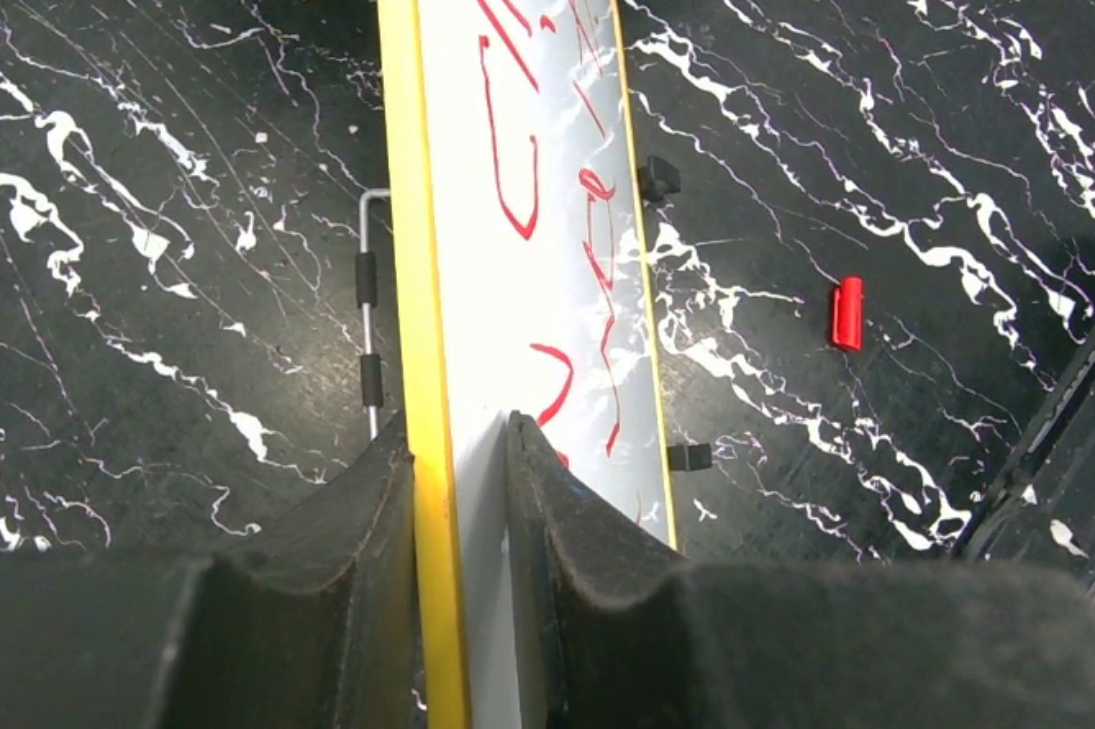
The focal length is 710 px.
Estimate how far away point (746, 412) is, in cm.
39.7
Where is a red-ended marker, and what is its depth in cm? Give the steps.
Location: (846, 331)
Edges: (846, 348), (848, 277)
Span in the image = sqrt((848 - 846)^2 + (348 - 277)^2) = 71 px
True span: about 4.1 cm
Depth = focal length * true span / span in the image = 710 * 4.1 / 71 = 41.0 cm
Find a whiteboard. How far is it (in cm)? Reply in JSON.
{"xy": [546, 326], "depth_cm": 17.4}
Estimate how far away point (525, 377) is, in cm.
15.5
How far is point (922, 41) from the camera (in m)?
0.441
